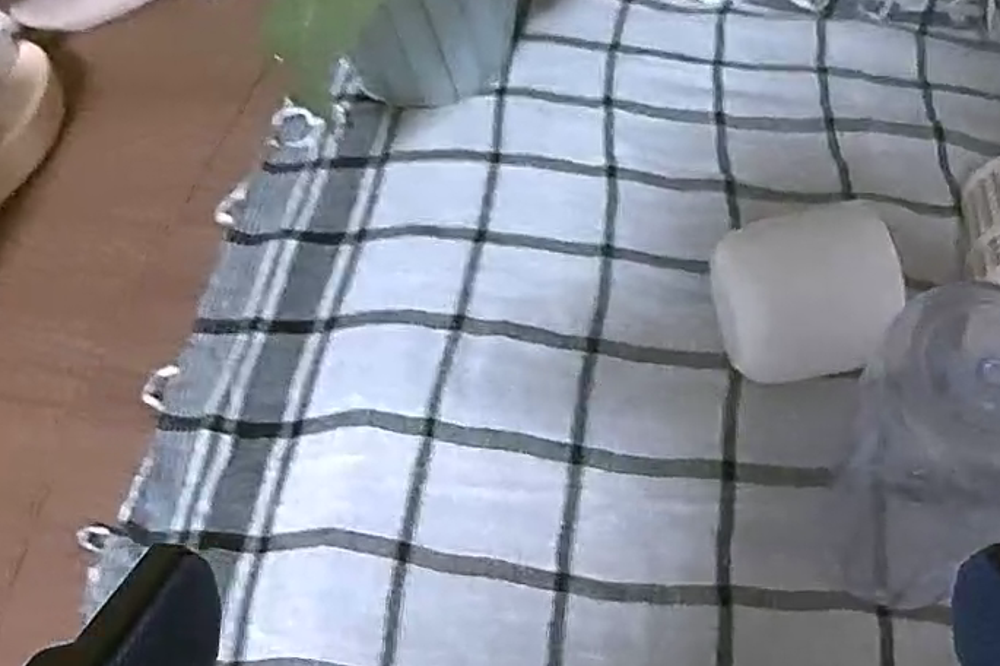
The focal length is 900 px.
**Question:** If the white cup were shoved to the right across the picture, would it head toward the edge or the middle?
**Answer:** The edge

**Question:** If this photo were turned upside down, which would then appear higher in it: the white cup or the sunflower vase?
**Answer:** The white cup

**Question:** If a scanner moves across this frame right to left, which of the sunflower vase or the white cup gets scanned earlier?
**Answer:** The white cup

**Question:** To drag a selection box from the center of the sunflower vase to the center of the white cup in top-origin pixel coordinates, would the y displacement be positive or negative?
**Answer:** Positive

